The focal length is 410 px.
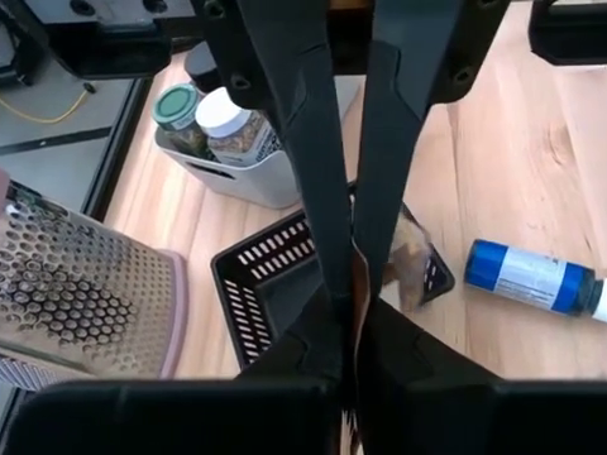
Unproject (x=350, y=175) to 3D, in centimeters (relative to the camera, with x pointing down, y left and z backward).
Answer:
(-5.0, -4.5, -39.4)

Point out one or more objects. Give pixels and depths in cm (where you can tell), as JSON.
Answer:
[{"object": "grey bin", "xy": [237, 171], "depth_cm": 34.1}, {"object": "brown packet", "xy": [410, 271]}]

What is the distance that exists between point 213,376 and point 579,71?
0.421 metres

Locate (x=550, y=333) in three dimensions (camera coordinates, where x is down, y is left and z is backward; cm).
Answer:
(7.3, -17.0, -27.8)

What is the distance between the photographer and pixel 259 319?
0.339 m

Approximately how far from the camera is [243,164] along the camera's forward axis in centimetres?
35.6

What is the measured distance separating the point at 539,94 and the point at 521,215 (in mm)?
128

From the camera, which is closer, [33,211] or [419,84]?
[419,84]

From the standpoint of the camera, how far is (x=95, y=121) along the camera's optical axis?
2.095 metres

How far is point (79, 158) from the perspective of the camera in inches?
78.22

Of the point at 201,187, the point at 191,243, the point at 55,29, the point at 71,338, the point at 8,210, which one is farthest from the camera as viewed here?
the point at 201,187

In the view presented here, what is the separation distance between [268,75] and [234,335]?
24.1cm

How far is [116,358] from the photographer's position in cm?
31.9

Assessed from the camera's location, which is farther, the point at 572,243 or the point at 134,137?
the point at 134,137

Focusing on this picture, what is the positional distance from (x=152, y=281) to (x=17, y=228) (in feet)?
0.410

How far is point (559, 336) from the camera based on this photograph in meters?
0.275

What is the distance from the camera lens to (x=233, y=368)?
341 millimetres

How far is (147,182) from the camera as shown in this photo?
483 millimetres
